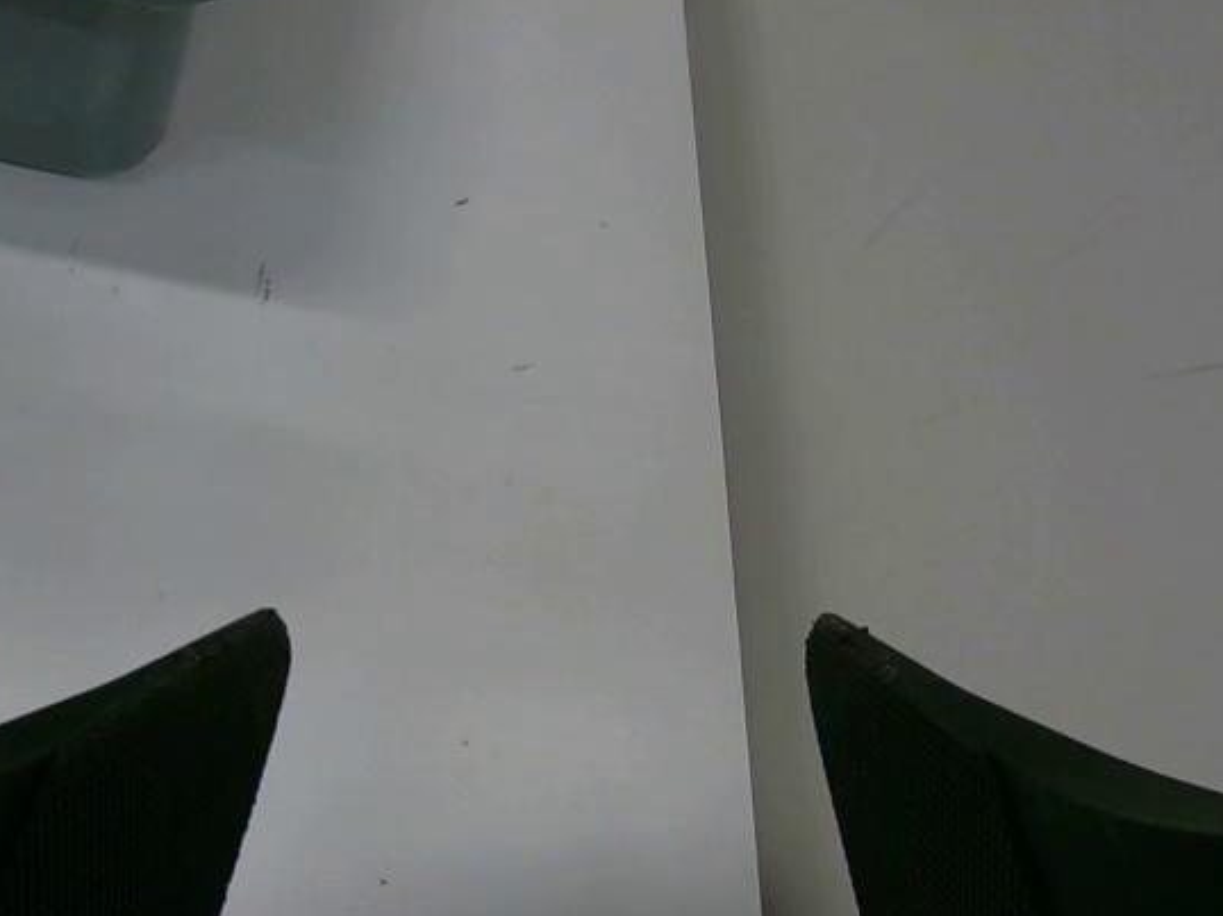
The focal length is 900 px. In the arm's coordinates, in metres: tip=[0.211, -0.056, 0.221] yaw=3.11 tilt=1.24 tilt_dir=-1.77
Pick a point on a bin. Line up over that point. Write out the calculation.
Bin: at (17, 71)
Going straight down, the gripper lands at: (318, 735)
Gap right in the picture: about -0.127 m
Gap up in the picture: about 0.199 m
Picture right, in the arm's axes = (cos(yaw), sin(yaw)) = (cos(3.11), sin(3.11)) = (-1.000, 0.032)
Picture up, in the arm's axes = (-sin(yaw), cos(yaw)) = (-0.032, -1.000)
Move = gap right * picture right + gap up * picture up = -0.127 * (-1.000, 0.032) + 0.199 * (-0.032, -1.000) = (0.121, -0.203) m
Target = tip + move = (0.211, -0.056) + (0.121, -0.203) = (0.332, -0.259) m
Length of the move = sqrt(0.121^2 + (-0.203)^2) = 0.236 m
Lined up before the move (within 0.02 m)? 0.236 >= 0.02, so no
